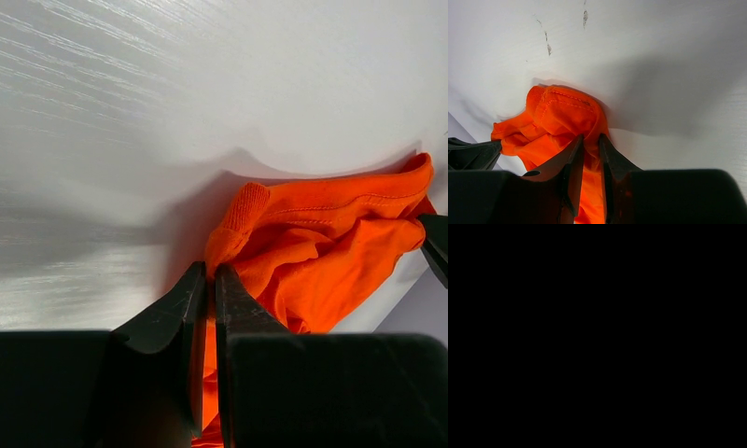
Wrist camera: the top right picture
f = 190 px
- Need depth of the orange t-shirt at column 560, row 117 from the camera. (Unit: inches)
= 6.2
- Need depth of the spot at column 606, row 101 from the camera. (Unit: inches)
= 5.4
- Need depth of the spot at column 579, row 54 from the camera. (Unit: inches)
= 4.9
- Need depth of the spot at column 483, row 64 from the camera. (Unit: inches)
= 9.0
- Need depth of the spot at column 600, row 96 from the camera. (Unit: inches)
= 5.5
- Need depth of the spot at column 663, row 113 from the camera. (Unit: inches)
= 4.5
